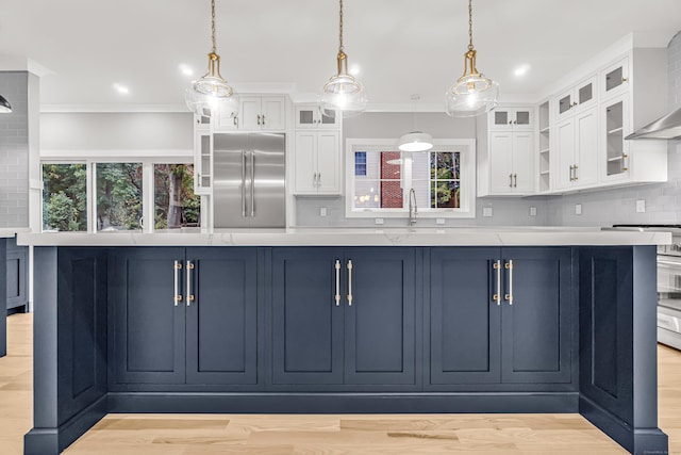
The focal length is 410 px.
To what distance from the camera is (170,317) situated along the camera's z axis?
6.61 feet

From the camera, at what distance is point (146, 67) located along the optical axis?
4.33 m

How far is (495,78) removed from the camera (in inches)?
183

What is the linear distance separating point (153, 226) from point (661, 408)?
240 inches

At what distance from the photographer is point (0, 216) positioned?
14.4 ft

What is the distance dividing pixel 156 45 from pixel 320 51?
152 centimetres

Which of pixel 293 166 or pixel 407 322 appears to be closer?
pixel 407 322

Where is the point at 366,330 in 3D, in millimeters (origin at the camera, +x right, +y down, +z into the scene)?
(128, 507, 2006)

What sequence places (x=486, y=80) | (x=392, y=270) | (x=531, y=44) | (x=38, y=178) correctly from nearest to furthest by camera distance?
(x=392, y=270) → (x=486, y=80) → (x=531, y=44) → (x=38, y=178)

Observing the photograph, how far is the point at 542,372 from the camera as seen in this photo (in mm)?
2023

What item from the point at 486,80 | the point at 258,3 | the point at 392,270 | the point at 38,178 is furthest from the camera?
the point at 38,178

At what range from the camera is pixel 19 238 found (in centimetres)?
168

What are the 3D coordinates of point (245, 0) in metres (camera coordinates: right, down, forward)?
(-0.71, -1.68, 3.03)

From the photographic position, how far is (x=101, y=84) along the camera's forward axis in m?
4.89

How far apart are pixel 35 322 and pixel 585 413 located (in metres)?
2.56

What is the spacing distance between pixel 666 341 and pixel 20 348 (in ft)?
16.9

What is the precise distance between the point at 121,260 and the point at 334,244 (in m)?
1.09

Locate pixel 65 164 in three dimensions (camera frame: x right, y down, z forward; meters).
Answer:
(-4.00, -0.91, 5.94)

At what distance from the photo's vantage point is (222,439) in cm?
185

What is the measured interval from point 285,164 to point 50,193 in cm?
371

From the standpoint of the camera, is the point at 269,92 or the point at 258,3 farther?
the point at 269,92

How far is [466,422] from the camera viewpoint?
1.99 meters

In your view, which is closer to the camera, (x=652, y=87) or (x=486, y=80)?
(x=486, y=80)
